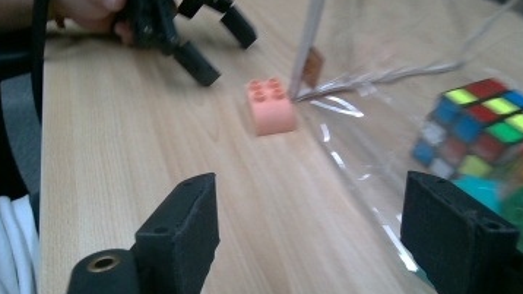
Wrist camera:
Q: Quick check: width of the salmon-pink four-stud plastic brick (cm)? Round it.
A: 3 cm
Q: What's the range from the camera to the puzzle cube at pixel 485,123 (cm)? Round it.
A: 19 cm
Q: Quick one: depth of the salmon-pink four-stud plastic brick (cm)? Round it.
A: 25 cm
